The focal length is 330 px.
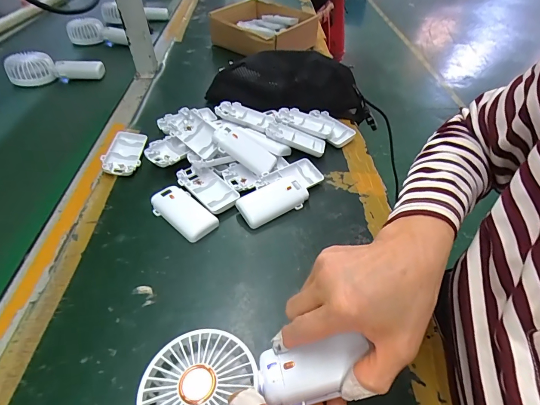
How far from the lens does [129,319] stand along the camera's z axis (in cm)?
32.2

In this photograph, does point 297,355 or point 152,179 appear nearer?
point 297,355

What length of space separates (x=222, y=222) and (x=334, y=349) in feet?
0.718

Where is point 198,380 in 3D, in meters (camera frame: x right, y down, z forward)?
(-0.052, 0.129, 0.241)

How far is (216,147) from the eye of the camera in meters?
0.460

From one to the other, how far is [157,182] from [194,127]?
0.331 ft

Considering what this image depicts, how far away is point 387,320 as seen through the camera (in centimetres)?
20.7

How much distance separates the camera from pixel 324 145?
525 mm

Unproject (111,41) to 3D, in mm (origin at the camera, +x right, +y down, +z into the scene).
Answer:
(-428, -433, 896)

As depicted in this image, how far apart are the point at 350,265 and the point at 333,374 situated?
7.9 cm

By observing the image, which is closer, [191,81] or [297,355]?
[297,355]

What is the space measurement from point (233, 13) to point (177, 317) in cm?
87.4

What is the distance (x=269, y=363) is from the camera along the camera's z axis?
0.846 ft

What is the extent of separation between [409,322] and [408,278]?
2.7cm

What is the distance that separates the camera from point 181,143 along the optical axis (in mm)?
491

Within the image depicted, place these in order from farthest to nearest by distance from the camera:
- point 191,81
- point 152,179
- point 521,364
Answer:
point 191,81
point 152,179
point 521,364

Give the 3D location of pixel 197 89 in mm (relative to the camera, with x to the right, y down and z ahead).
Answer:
(-158, -247, 725)

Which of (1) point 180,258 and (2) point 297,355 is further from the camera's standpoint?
(1) point 180,258

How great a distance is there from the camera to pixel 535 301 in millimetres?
200

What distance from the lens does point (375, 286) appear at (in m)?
0.213

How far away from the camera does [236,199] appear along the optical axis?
428mm

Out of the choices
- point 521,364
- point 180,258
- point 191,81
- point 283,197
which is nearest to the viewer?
point 521,364

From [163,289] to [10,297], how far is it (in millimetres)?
149
